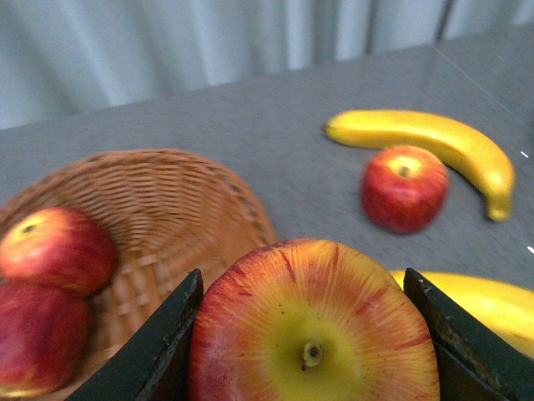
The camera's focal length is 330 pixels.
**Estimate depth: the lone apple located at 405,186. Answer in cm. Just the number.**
26

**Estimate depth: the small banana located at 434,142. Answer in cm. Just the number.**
33

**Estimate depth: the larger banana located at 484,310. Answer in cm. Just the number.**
22

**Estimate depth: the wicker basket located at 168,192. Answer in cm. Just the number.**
30

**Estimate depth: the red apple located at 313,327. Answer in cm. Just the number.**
8

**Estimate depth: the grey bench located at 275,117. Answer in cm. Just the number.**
42

